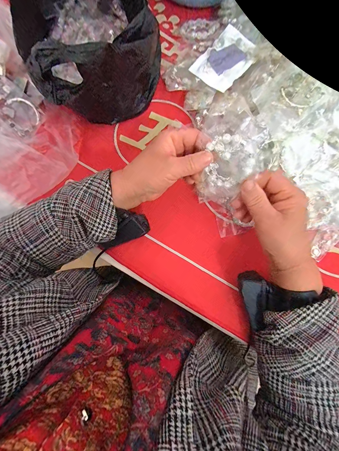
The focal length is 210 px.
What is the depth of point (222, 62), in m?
0.323
